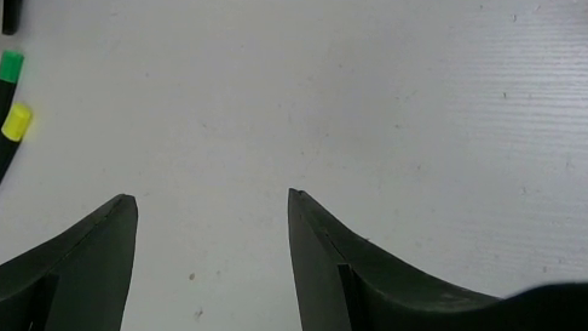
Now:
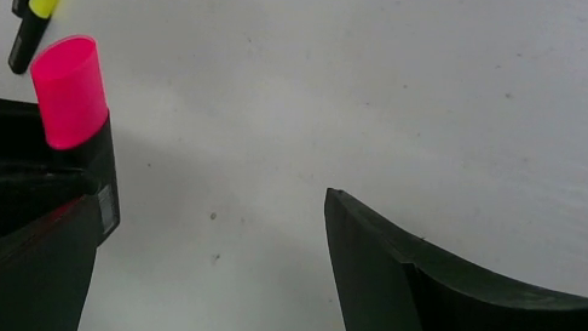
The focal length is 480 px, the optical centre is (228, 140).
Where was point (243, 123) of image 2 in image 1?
[208, 191]
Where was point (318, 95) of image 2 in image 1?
[265, 155]
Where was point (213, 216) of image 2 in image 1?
[192, 276]
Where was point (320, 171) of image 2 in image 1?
[276, 214]
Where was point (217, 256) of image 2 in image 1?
[199, 312]
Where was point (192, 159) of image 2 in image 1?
[167, 232]
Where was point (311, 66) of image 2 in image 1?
[256, 135]
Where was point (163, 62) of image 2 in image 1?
[132, 157]
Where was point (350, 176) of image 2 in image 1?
hidden
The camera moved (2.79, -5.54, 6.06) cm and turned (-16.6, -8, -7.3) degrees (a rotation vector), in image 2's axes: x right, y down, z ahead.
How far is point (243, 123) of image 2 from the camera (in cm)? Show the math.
In image 1: (208, 191)
Lens distortion: small
Without the rotation = (208, 191) rotated by (16.6, 8, 7.3) degrees = (278, 52)
Disparity in y = 52 - 123 = -71 px
Pixels from centre = 52 - 140 = -88 px
Depth = (focal length * move down - pixels from centre * move ahead) / disparity = (480 * (-5.54) - (-88) * 6.06) / (-71) = (-2659.2 - (-533.28)) / (-71) = -2125.92 / (-71) = 29.9 cm
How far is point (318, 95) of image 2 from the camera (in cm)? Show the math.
In image 1: (265, 155)
Lens distortion: small
Without the rotation = (265, 155) rotated by (16.6, 8, 7.3) degrees = (343, 21)
Disparity in y = 21 - 95 = -74 px
Pixels from centre = 21 - 140 = -119 px
Depth = (focal length * move down - pixels from centre * move ahead) / disparity = (480 * (-5.54) - (-119) * 6.06) / (-74) = (-2659.2 - (-721.14)) / (-74) = -1938.06 / (-74) = 26.2 cm
